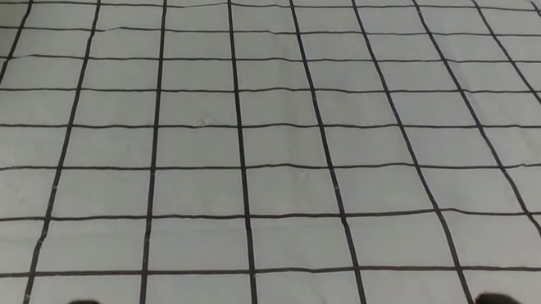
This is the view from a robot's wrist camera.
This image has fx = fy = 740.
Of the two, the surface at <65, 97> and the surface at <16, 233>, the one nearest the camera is the surface at <16, 233>.
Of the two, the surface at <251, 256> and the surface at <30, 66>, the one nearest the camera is the surface at <251, 256>.
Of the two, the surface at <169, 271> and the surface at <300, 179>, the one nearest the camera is the surface at <169, 271>.
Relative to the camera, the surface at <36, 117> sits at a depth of 43 centimetres.
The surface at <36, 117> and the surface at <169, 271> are 15 centimetres apart.
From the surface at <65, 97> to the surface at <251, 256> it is 17 centimetres.
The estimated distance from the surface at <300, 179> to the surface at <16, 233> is 15 centimetres.
